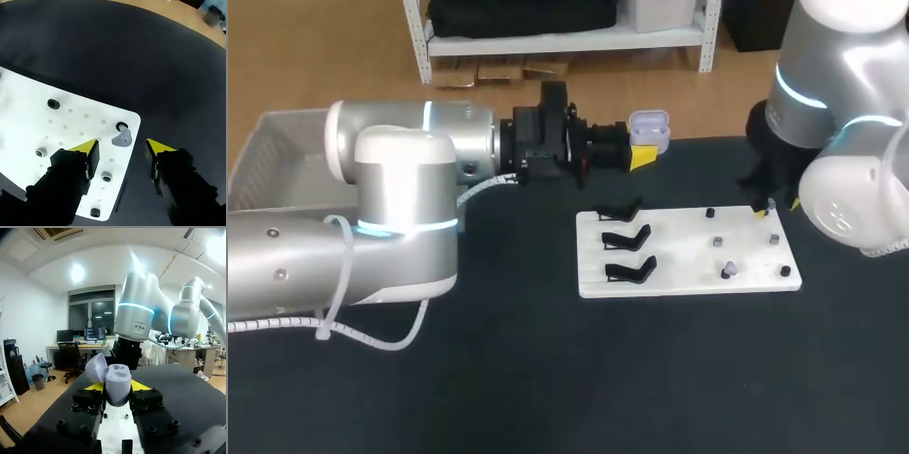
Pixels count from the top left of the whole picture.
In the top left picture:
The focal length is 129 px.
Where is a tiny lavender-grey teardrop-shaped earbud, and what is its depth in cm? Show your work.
Location: (121, 138)
Opposite edges: (119, 146), (128, 128)
Span in pixels = √((128 - 119)² + (146 - 128)²) = 20 px
Physical span ≈ 1.8 cm
Distance from the camera = focal length · physical span / span in pixels = 129 · 1.8 / 20 = 11.6 cm
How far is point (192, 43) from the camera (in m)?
0.19
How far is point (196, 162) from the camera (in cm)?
14.8
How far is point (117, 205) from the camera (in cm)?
12.1
